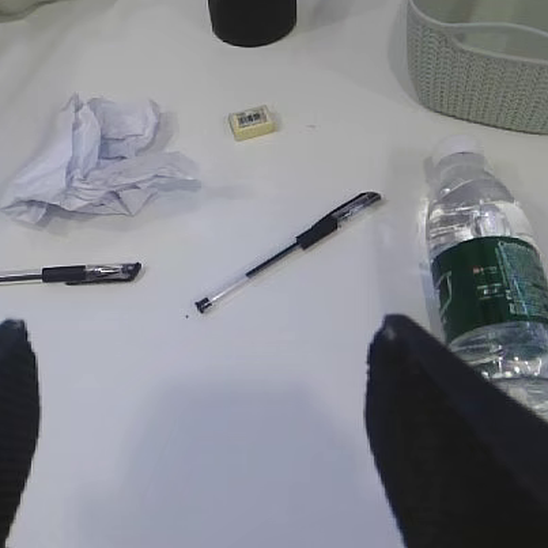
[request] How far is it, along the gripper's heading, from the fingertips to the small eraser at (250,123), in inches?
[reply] Something like 15.8 inches.
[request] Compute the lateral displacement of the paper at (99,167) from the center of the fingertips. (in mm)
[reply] It comes to 63 millimetres to the left.
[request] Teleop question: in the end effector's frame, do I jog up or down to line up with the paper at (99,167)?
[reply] In the gripper's frame, the vertical direction toward the paper at (99,167) is down.
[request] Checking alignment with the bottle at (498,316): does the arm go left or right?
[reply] That's right.
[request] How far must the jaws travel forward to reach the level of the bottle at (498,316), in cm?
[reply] The bottle at (498,316) is 18.5 centimetres ahead.
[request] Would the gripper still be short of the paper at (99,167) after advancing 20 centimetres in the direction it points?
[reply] Yes
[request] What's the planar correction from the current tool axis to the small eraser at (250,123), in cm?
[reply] You'd move 4.8 centimetres to the right and 9.1 centimetres down.
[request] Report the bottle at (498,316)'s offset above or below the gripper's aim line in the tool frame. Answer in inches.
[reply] For the arm to point straight at the bottle at (498,316), its up/down shift in the gripper's own frame is 5.0 inches down.
